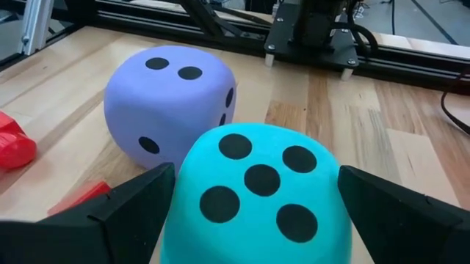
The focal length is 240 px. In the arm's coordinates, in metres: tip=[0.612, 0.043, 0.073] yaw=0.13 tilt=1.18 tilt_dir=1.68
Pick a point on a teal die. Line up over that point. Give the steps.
Teal die: at (256, 197)
Going straight down, the gripper lands at: (257, 173)
Error right in the image ≈ -0.002 m
Error up in the image ≈ -0.012 m
Image right, in the arm's axes = (cos(yaw), sin(yaw)) = (cos(0.13), sin(0.13)) = (0.992, 0.130)
Image up, in the arm's axes = (-sin(yaw), cos(yaw)) = (-0.130, 0.992)
Move = error right × image right + error up × image up = -0.002 × (0.992, 0.130) + (-0.012) × (-0.130, 0.992) = (0.000, -0.012) m
Goal = tip + move = (0.612, 0.043) + (0.000, -0.012) = (0.612, 0.031) m
Length of the move = √(0.000² + (-0.012)²) = 0.012 m
Lined up before moving (within 0.02 m)? 0.012 < 0.02, so yes
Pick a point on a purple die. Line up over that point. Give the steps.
Purple die: at (167, 99)
Going straight down, the gripper lands at: (257, 173)
Error right in the image ≈ -0.055 m
Error up in the image ≈ 0.061 m
Image right, in the arm's axes = (cos(yaw), sin(yaw)) = (cos(0.13), sin(0.13)) = (0.992, 0.130)
Image up, in the arm's axes = (-sin(yaw), cos(yaw)) = (-0.130, 0.992)
Move = error right × image right + error up × image up = -0.055 × (0.992, 0.130) + 0.061 × (-0.130, 0.992) = (-0.062, 0.053) m
Goal = tip + move = (0.612, 0.043) + (-0.062, 0.053) = (0.550, 0.096) m
Length of the move = √((-0.062)² + 0.053²) = 0.082 m
Lined up before moving (within 0.02 m)? 0.082 ≥ 0.02, so no
